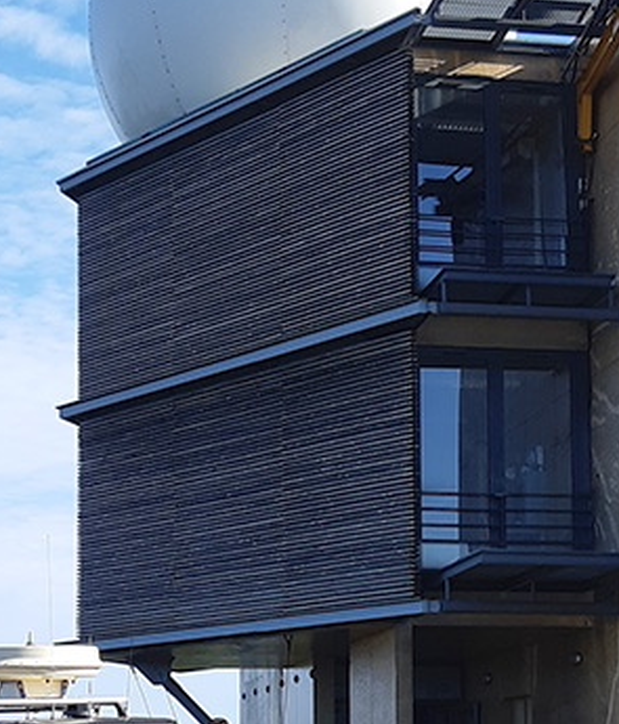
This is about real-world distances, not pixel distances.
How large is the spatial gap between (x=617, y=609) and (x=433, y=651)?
6.12 m

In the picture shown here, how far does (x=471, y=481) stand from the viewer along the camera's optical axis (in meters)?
24.0

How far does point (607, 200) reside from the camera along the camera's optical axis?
24.6 metres

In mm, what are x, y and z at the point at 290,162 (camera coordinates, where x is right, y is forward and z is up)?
(-261, 25800, 2769)

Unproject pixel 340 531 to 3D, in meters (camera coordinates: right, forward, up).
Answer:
(0.41, 24.29, -2.23)

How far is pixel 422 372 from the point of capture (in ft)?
80.0

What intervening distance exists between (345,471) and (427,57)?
221 inches

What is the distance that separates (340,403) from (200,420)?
3061 millimetres

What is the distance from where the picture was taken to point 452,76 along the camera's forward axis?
973 inches

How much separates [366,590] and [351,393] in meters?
2.65

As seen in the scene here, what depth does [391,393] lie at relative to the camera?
23.9 metres

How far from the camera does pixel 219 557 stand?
26184mm

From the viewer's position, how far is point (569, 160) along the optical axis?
2524 centimetres

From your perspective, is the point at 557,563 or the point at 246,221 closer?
the point at 557,563

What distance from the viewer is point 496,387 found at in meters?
24.4

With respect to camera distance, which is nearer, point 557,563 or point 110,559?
point 557,563

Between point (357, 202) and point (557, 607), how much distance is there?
19.5 ft

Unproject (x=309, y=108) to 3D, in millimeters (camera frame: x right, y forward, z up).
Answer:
(1, 25618, 3501)

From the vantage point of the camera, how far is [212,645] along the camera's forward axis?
91.9ft

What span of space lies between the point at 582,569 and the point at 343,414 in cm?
400

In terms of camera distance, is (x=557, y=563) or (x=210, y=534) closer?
(x=557, y=563)
